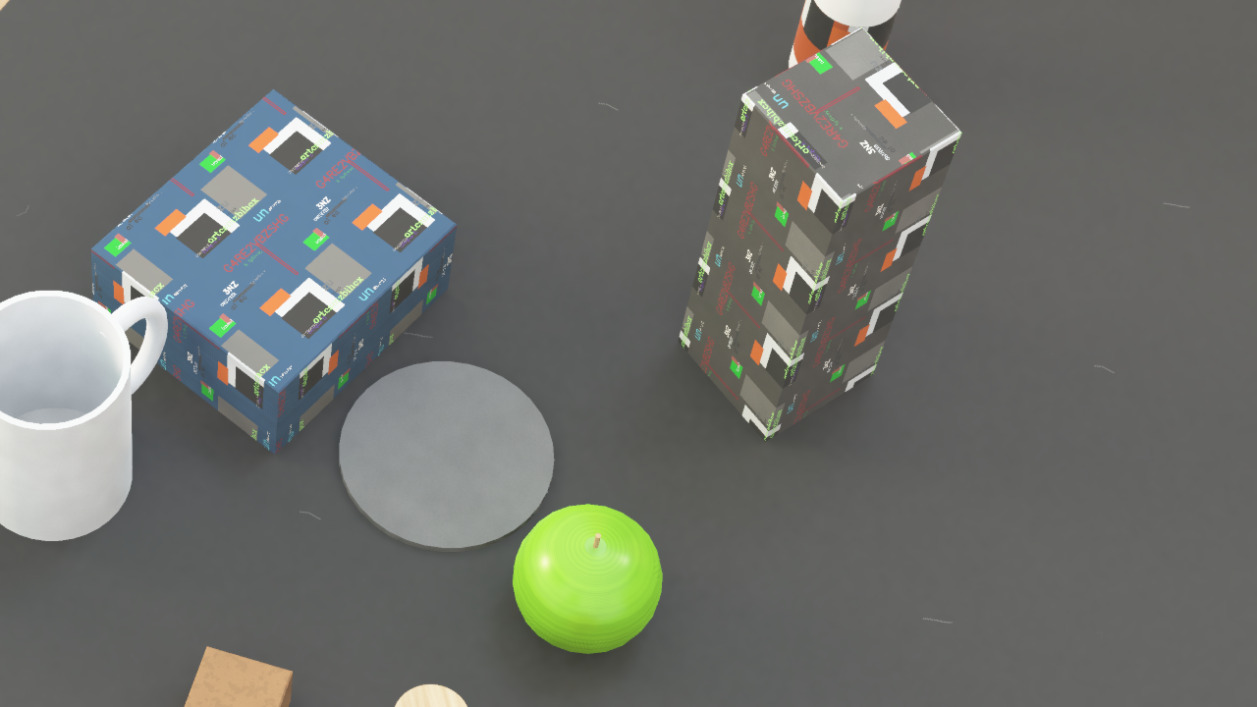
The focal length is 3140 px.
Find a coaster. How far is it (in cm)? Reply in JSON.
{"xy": [446, 457], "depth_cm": 152.7}
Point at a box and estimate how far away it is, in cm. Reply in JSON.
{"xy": [815, 231], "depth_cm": 141.3}
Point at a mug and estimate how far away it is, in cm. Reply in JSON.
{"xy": [65, 383], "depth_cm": 149.5}
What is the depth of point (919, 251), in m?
1.632
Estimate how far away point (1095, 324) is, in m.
1.622
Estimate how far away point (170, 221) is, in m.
1.513
